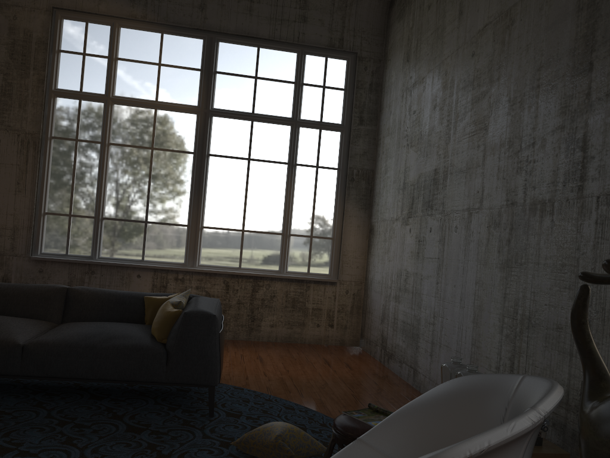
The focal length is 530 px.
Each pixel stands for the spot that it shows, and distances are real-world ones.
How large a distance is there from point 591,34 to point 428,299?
2.92 metres

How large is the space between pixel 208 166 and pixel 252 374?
10.7 feet

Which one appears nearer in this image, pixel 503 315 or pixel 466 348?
pixel 503 315

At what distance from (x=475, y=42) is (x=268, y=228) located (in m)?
3.86

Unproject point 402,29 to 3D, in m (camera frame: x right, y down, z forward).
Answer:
(1.32, -2.90, 7.09)

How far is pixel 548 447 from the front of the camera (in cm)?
308

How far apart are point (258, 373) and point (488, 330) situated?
255 centimetres

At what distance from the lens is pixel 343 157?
783cm

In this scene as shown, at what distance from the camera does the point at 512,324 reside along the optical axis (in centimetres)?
394

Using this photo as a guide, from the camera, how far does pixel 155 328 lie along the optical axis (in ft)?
14.1

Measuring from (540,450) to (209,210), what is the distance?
554cm

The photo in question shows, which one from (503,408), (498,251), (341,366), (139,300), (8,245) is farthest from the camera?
(8,245)

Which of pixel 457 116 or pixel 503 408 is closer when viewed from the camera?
pixel 503 408

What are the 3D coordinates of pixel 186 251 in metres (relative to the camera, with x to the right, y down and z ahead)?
(-1.68, 0.08, 7.50)

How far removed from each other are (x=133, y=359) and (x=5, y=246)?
13.5ft

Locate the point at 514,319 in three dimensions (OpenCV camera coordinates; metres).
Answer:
(1.55, 0.54, 3.91)

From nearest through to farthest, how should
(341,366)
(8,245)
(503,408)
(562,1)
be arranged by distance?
(503,408) → (562,1) → (341,366) → (8,245)

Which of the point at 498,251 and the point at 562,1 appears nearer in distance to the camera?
the point at 562,1

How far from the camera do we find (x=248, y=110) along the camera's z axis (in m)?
7.63

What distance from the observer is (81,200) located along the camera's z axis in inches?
286

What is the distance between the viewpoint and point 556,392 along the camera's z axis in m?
1.60

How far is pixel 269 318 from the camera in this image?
764 cm

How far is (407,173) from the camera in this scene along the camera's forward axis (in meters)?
6.43
